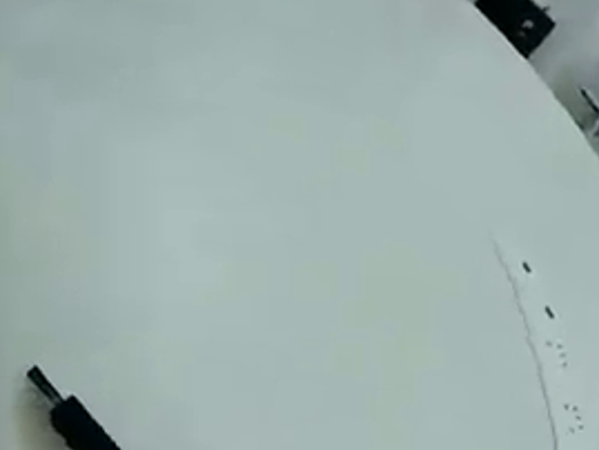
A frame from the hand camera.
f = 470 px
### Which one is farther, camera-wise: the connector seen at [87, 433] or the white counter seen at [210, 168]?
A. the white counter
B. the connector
A. the white counter

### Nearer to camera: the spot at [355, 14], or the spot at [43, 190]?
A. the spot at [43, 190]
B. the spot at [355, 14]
A. the spot at [43, 190]

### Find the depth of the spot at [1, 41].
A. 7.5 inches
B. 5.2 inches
A. 7.5 inches

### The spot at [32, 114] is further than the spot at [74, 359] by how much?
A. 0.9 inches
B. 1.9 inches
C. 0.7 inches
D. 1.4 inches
B. 1.9 inches

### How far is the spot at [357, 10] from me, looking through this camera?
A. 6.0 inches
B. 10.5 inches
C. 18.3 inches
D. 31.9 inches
C. 18.3 inches

